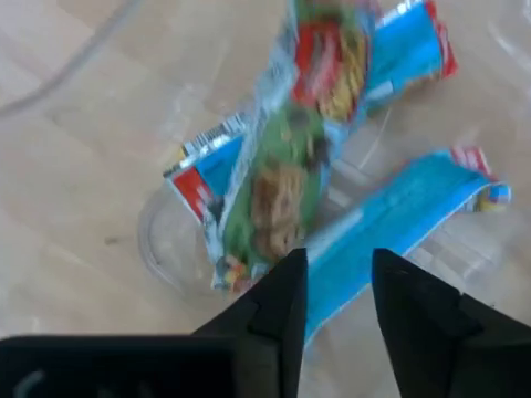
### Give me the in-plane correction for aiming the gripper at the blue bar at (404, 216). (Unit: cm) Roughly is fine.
right: 3 cm, then up: 0 cm

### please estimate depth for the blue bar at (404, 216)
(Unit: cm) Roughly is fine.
roughly 14 cm

